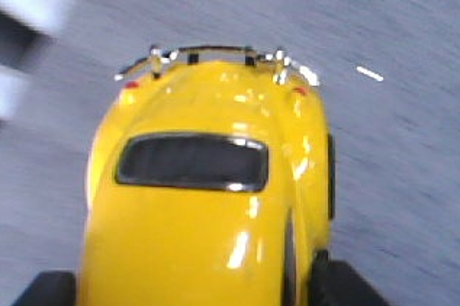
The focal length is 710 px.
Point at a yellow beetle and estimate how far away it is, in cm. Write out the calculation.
Location: (208, 190)
Endpoints: (80, 275), (306, 284)
Size in pixels = √((306 - 80)² + (284 - 275)²) = 226 px
Actual size ≈ 3.5 cm
Distance = focal length × actual size / size in pixels = 710 × 3.5 / 226 = 11.0 cm
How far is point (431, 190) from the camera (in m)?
0.315
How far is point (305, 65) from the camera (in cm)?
37.4
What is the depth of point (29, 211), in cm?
48.9
